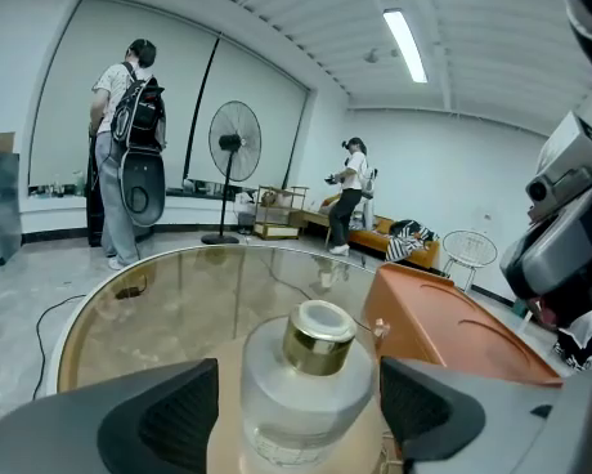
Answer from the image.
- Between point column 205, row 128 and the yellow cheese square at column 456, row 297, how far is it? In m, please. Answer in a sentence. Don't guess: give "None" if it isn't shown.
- None
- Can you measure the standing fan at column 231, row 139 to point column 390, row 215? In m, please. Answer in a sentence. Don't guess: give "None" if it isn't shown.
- It comes to 2.83 m.
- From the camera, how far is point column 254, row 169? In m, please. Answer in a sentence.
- I'd say 2.22 m.
